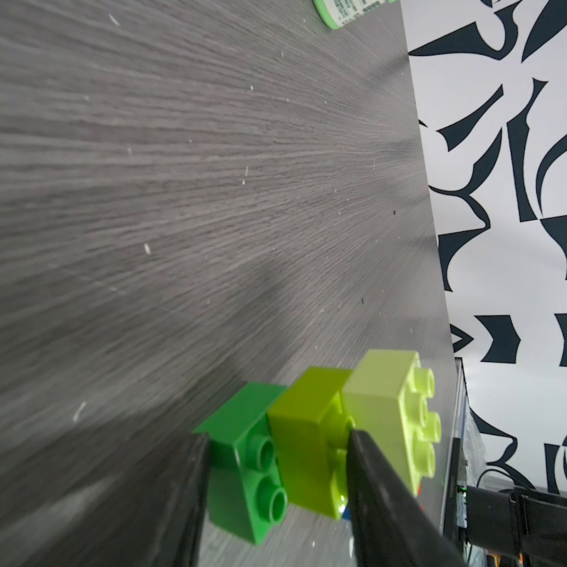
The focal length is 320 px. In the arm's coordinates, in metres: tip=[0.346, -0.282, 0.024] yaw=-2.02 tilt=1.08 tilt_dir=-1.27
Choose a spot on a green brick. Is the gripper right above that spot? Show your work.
Green brick: at (245, 471)
Spot straight below the gripper: (267, 452)
Error right in the image ≈ -0.015 m
Error up in the image ≈ 0.001 m
Image right, in the arm's axes = (cos(yaw), sin(yaw)) = (cos(-2.02), sin(-2.02)) = (-0.434, -0.901)
Image up, in the arm's axes = (-sin(yaw), cos(yaw)) = (0.901, -0.434)
Move = error right × image right + error up × image up = -0.015 × (-0.434, -0.901) + 0.001 × (0.901, -0.434) = (0.007, 0.013) m
Target = tip + move = (0.346, -0.282) + (0.007, 0.013) = (0.353, -0.269) m
Length of the move = √(0.007² + 0.013²) = 0.015 m
Lined up (within 0.02 m)? 0.015 < 0.02, so yes
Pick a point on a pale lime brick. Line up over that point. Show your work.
Pale lime brick: at (391, 412)
Spot straight below the gripper: (267, 452)
Error right in the image ≈ 0.013 m
Error up in the image ≈ 0.013 m
Image right, in the arm's axes = (cos(yaw), sin(yaw)) = (cos(-2.02), sin(-2.02)) = (-0.434, -0.901)
Image up, in the arm's axes = (-sin(yaw), cos(yaw)) = (0.901, -0.434)
Move = error right × image right + error up × image up = 0.013 × (-0.434, -0.901) + 0.013 × (0.901, -0.434) = (0.006, -0.017) m
Target = tip + move = (0.346, -0.282) + (0.006, -0.017) = (0.352, -0.299) m
Length of the move = √(0.006² + (-0.017)²) = 0.018 m
Lined up to begin with (within 0.02 m)? 0.018 < 0.02, so yes
